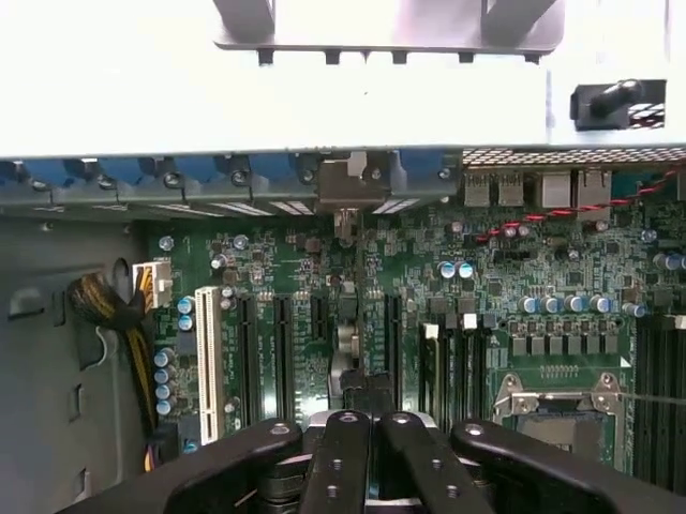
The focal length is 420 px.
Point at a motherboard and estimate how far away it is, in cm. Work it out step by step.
Pixel: (504, 326)
Edges: (156, 312), (636, 334)
Apparent span = √((636 - 156)² + (334 - 312)²) = 481 px
Real span ≈ 27.3 cm
Depth = focal length × real span / apparent span = 420 × 27.3 / 481 = 23.8 cm
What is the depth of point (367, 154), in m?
0.124
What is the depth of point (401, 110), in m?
0.084
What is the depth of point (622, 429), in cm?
24.0
